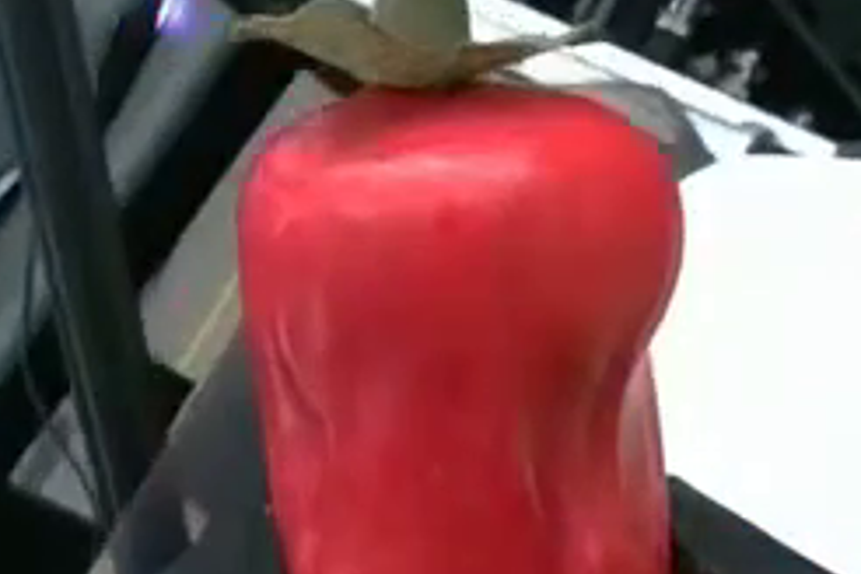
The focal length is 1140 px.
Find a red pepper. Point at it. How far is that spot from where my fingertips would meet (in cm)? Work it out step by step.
Where the fingertips would meet: pixel (493, 518), depth ~ 11.0 cm
Red pepper: pixel (463, 484), depth ~ 7.7 cm
Forward = object depth - fingertip depth = 7.7 - 11.0 = -3.3 cm
Right of the fingertips ~ -0.5 cm
Down from the fingertips ~ -0.8 cm
Straight-line distance = sqrt(forward**2 + right**2 + down**2) = sqrt((-3.3)**2 + (-0.5)**2 + (-0.8)**2) = 3.4 cm
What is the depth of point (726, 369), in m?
0.22
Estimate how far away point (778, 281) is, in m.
0.22
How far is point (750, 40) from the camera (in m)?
0.43
